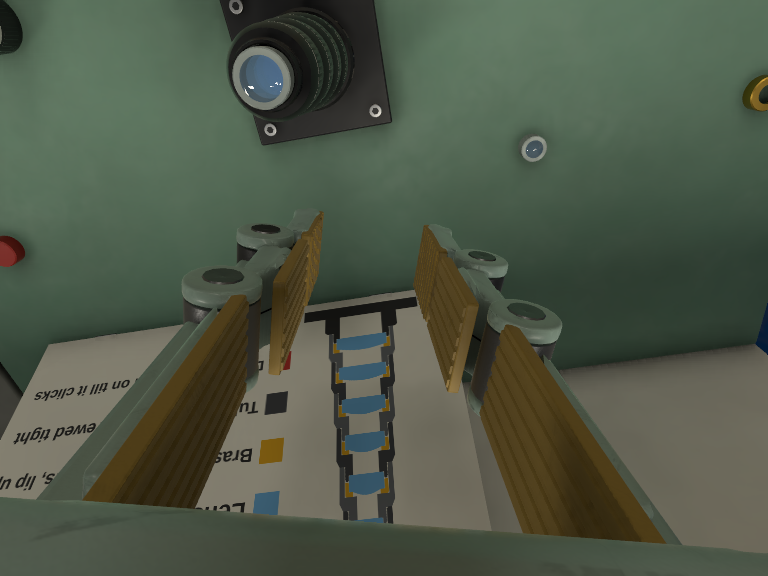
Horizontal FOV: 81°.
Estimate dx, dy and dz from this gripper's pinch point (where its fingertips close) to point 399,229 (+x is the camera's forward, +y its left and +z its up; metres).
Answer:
(0.225, -0.021, 0.045)

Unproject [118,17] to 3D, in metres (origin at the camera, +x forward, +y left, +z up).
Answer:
(0.340, 0.199, 0.203)

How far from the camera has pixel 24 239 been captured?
0.43m

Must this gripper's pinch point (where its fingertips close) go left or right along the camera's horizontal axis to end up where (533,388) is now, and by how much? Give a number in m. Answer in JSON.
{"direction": "right", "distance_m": 0.039}

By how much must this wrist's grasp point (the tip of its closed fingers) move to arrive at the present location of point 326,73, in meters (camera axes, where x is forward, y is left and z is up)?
(0.051, 0.026, 0.109)

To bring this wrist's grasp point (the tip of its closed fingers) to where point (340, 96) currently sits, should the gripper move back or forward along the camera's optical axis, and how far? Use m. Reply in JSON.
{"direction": "forward", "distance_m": 0.141}

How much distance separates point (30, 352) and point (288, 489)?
35.3cm

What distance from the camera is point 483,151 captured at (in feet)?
1.28

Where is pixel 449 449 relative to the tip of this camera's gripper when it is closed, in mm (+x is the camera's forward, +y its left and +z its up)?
(145, -56, -132)

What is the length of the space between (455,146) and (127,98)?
0.27 metres

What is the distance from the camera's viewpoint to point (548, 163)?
1.298 feet

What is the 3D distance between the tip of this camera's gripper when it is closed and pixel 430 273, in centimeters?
2.7

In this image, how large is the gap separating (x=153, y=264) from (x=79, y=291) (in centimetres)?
8.7

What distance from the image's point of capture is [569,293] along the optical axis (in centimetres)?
45.9

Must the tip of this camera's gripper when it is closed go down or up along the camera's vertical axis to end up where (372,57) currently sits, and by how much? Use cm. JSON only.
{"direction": "up", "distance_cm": 16.5}

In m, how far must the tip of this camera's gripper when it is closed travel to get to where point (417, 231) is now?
0.23

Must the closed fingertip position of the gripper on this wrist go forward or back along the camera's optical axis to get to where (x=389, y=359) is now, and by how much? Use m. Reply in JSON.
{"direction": "forward", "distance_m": 0.204}

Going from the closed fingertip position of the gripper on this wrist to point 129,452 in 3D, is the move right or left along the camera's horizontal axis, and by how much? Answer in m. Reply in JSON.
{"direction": "left", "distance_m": 0.030}

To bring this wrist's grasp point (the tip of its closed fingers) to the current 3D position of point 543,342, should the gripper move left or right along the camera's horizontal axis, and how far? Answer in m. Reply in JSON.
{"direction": "right", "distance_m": 0.050}

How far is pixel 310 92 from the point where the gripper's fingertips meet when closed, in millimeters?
96
